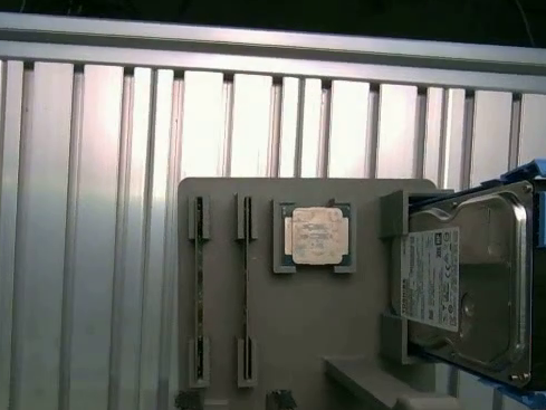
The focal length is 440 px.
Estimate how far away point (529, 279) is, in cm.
20.4
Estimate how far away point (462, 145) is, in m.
0.358
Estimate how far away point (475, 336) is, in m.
0.237
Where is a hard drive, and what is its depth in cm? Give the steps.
Position in the image: (479, 302)
Opposite edges: (481, 375), (484, 187)
Apparent size = √((484 − 481)² + (375 − 187)²) = 188 px
Real size ≈ 10.2 cm
Depth = focal length × real size / apparent size = 440 × 10.2 / 188 = 23.9 cm
